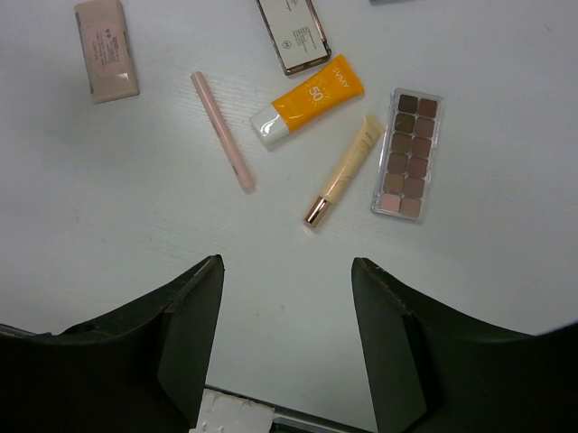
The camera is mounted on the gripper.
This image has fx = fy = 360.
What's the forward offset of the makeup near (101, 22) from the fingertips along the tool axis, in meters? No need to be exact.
Close to 0.30 m.
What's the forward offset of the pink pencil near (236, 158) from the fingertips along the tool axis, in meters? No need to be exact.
Close to 0.19 m.
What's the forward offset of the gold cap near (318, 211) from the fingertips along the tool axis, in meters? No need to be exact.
Close to 0.15 m.
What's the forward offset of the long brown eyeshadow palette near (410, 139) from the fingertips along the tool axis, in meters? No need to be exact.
Close to 0.21 m.
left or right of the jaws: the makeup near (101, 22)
That's left.
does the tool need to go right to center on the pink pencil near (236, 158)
No
